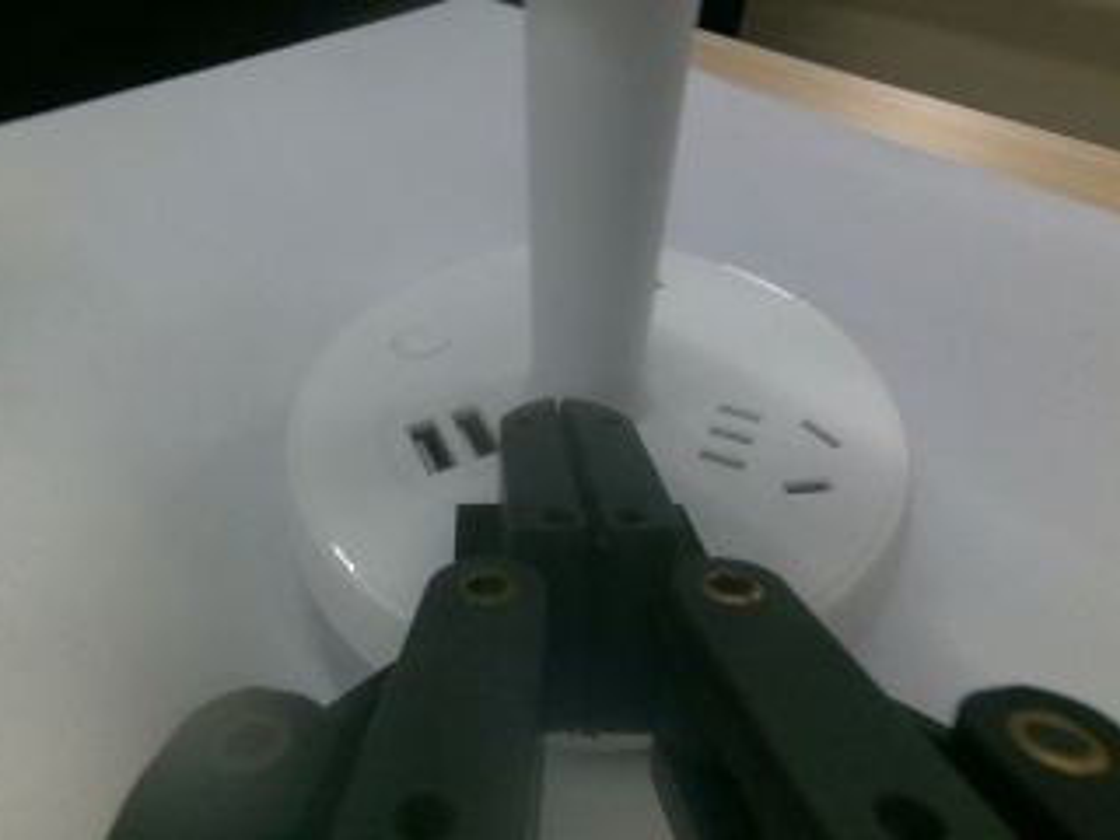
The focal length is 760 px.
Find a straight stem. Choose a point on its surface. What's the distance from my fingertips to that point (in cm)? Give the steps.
Where the fingertips would meet: pixel (552, 463), depth ≈ 11.2 cm
Straight stem: pixel (600, 194), depth ≈ 10.6 cm
Ahead = object depth - fingertip depth = 10.6 - 11.2 = -0.6 cm
Right of the fingertips ≈ 0.6 cm
Down from the fingertips ≈ -3.8 cm
Distance = √(ahead² + right² + down²) = √((-0.6)² + 0.6² + (-3.8)²) = 3.9 cm
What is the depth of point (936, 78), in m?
1.225
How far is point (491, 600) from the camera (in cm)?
7.0
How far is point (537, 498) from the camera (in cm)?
8.4
